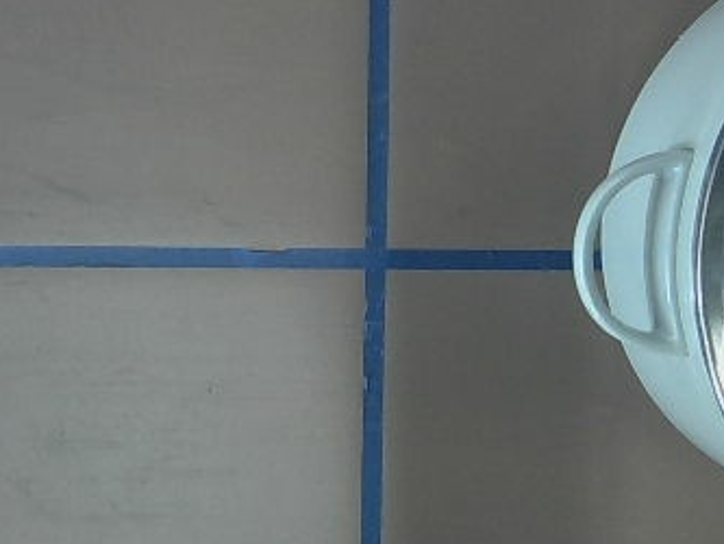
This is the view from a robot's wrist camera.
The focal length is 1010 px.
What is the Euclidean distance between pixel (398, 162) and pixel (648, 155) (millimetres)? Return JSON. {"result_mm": 139}
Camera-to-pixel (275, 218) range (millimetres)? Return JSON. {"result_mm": 475}
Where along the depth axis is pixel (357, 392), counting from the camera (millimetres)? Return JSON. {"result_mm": 486}
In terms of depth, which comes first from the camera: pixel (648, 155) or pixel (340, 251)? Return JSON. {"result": "pixel (648, 155)"}
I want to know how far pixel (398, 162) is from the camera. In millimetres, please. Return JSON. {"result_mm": 473}
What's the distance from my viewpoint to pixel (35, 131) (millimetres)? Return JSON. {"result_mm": 468}
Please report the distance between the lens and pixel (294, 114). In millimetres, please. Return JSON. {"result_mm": 469}
